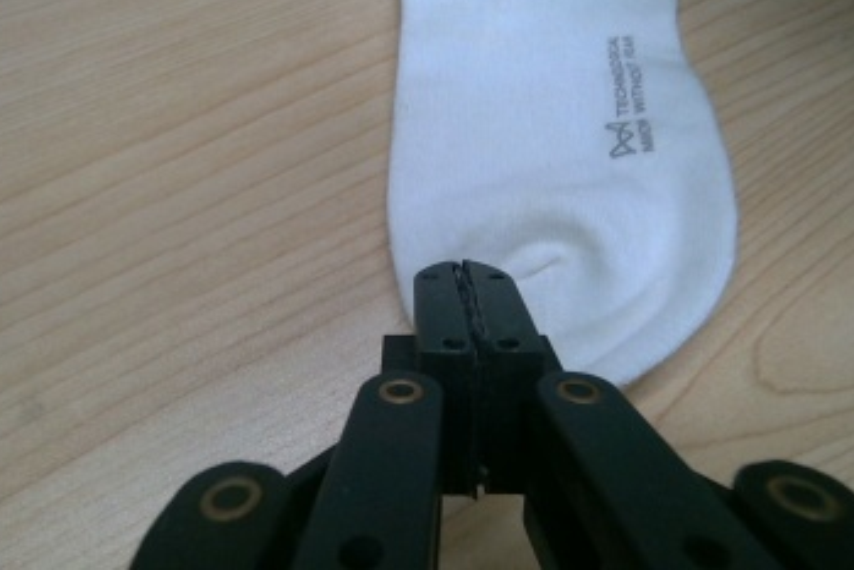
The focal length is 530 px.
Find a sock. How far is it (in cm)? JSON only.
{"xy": [561, 174], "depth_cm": 11.7}
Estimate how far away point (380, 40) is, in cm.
15.8
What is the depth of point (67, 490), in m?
0.112
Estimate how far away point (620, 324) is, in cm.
9.9
